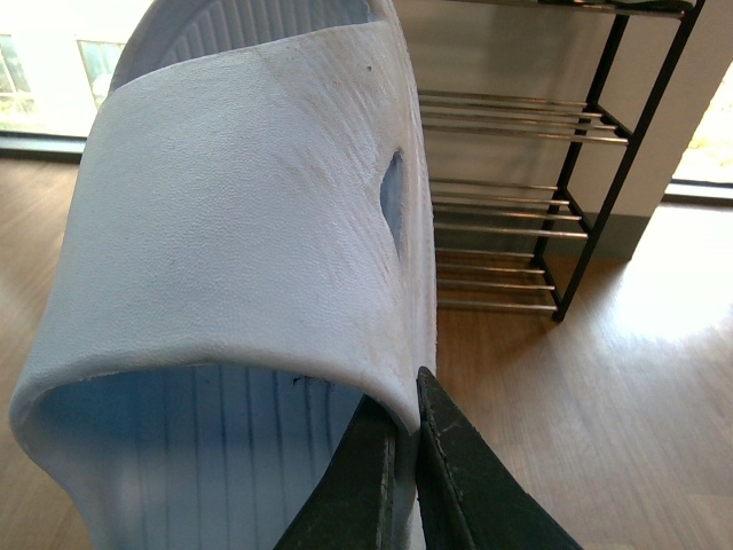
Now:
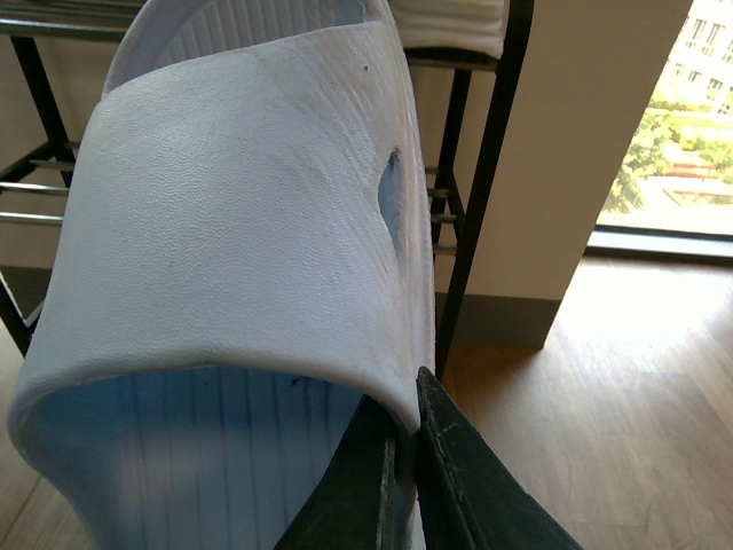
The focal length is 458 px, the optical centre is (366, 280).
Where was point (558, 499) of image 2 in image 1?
[557, 500]
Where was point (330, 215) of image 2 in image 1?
moved
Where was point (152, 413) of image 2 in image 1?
moved
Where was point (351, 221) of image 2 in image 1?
moved
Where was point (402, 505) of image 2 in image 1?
on the gripper
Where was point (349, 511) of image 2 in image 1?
on the gripper
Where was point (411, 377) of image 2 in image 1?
on the gripper
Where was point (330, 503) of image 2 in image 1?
on the gripper
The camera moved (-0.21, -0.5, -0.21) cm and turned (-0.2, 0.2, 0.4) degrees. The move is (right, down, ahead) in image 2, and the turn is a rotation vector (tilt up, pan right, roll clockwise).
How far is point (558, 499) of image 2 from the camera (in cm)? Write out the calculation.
Same point in image 1: (557, 500)
Lens distortion: small
Corrected for the turn = (557, 500) rotated by (0.2, -0.2, -0.4) degrees = (556, 496)
Shift in y = 496 − 499 = -3 px, too small to triangulate
Depth by eye ≈ 59.2 cm
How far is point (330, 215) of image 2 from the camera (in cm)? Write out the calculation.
Same point in image 1: it moved, so can't triangulate
Depth by eye ≈ 7.8 cm
